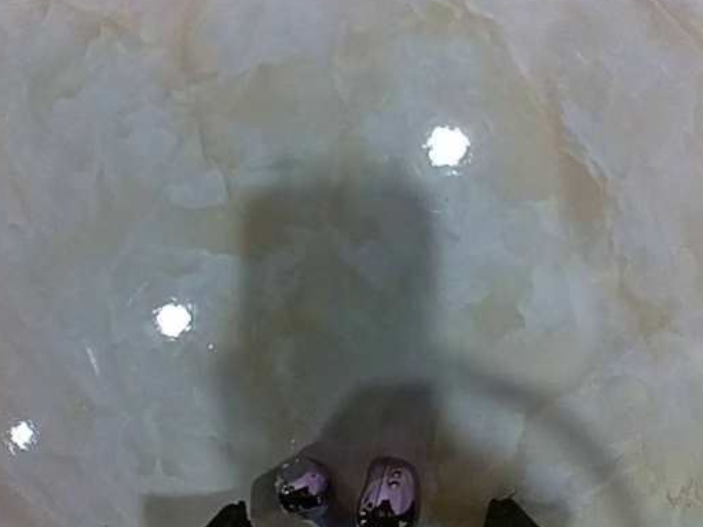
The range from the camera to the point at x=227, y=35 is 3.4 inches.
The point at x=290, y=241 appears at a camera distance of 3.5 inches.
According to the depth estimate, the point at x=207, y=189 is 3.5 inches from the camera.
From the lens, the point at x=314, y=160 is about 3.4 inches away.
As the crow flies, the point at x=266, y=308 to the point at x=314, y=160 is 1.2 inches.
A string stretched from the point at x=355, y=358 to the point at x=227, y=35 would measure 2.7 inches.
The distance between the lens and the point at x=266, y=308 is 3.6 inches.
